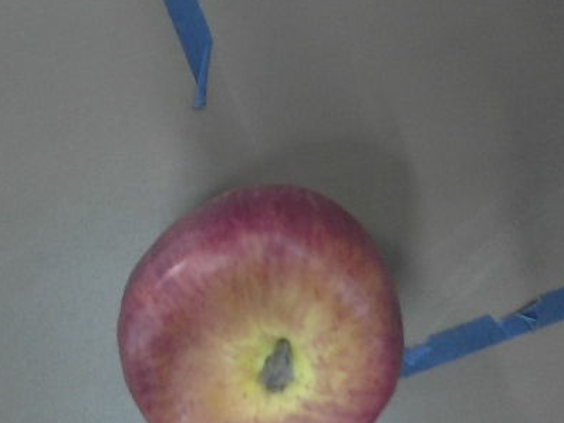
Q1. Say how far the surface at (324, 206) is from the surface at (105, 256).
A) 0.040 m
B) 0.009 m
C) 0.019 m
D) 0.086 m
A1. D

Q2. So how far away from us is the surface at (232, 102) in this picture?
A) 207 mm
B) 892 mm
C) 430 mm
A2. A

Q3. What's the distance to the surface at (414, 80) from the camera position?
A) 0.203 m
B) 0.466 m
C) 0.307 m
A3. A

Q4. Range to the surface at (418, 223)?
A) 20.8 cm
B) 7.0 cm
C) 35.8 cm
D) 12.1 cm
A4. A

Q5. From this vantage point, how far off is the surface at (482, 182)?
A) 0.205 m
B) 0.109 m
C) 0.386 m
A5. A

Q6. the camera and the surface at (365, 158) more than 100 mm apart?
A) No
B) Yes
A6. B

